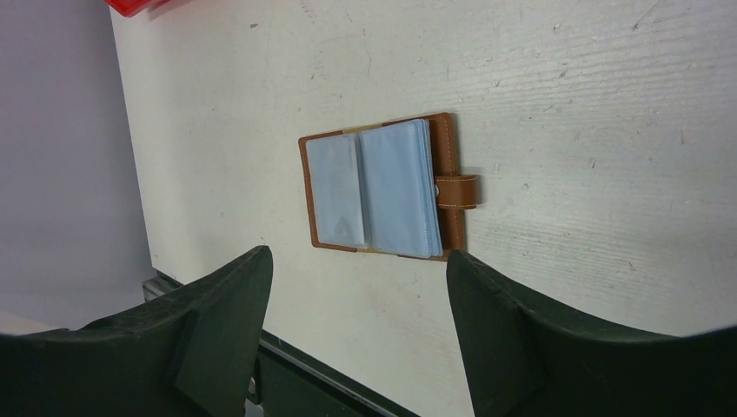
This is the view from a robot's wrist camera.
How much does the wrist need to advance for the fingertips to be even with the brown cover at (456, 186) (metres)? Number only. 0.085
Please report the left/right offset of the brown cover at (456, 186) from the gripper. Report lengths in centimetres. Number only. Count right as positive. 6.2
